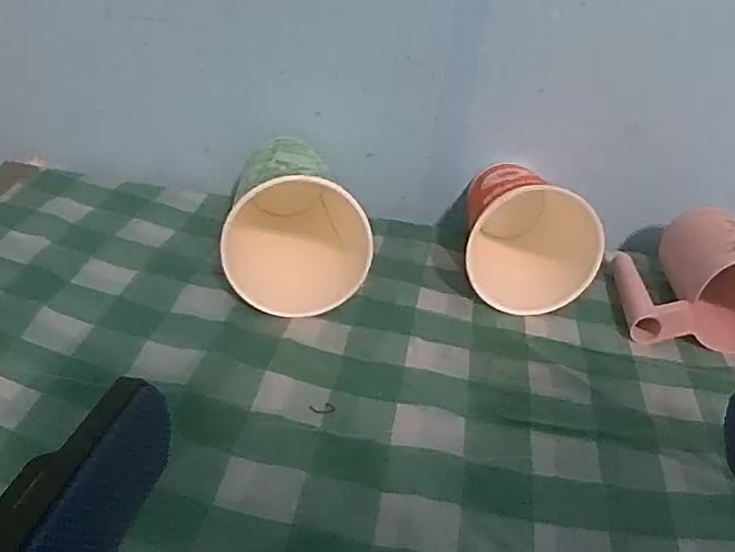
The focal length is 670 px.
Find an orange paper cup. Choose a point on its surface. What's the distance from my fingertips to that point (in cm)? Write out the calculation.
Where the fingertips would meet: at (443, 360), depth ≈ 13.1 cm
Orange paper cup: at (535, 245), depth ≈ 47.7 cm
Forward = object depth − fingertip depth = 47.7 − 13.1 = 34.6 cm
Right of the fingertips ≈ 6.5 cm
Down from the fingertips ≈ 0.8 cm
Distance = √(forward² + right² + down²) = √(34.6² + 6.5² + 0.8²) = 35.2 cm
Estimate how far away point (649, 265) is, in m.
0.518
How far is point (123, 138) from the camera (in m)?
0.482
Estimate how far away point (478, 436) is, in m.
0.316
